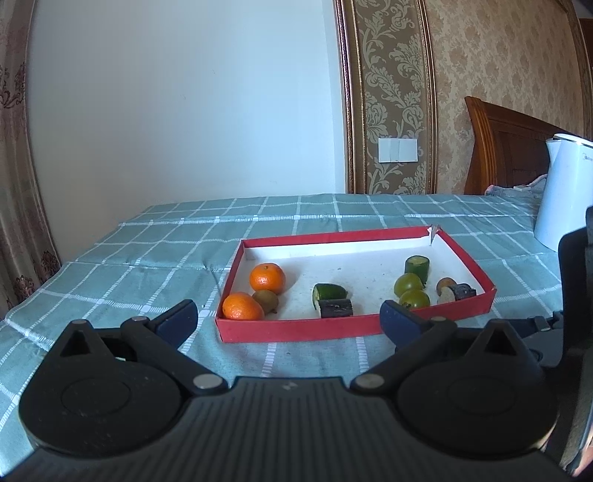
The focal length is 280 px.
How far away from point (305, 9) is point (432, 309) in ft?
3.37

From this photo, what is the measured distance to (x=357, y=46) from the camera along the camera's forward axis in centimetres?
75.3

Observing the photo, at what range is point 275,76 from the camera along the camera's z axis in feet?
2.74

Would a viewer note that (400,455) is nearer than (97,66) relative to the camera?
Yes

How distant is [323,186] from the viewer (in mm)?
1006

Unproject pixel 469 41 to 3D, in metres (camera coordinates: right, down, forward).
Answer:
(0.844, -0.901, 0.842)

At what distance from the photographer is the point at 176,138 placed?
0.85m

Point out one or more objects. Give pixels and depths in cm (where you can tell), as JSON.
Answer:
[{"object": "red-walled tray", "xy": [297, 332], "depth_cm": 25.2}, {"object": "white kettle", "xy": [563, 193]}]

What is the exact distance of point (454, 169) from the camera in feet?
3.45

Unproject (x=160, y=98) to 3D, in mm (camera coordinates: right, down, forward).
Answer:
(-438, -462, 791)

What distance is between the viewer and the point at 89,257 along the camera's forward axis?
46.1 cm

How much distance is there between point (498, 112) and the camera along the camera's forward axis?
3.070ft

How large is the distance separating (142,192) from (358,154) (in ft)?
2.54

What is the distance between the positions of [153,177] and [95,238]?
1.205 feet

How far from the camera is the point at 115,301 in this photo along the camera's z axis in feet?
1.08

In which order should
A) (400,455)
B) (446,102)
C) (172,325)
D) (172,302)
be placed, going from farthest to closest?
(446,102) → (172,302) → (172,325) → (400,455)

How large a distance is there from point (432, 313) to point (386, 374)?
0.731 feet

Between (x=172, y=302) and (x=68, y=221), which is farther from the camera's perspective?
(x=68, y=221)
